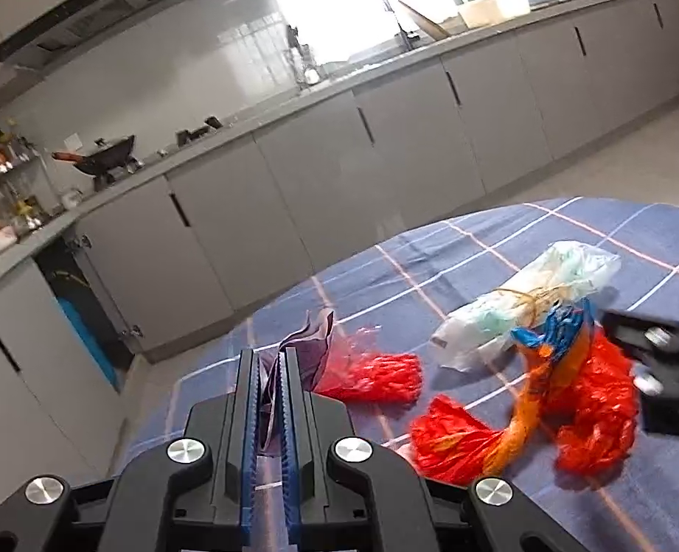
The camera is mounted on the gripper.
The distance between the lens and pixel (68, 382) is 117.4 cm.
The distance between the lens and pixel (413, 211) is 194.0 cm.
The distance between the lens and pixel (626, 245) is 36.7 cm.
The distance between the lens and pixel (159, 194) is 167.1 cm.
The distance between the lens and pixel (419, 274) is 49.1 cm.
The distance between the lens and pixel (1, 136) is 177.7 cm.
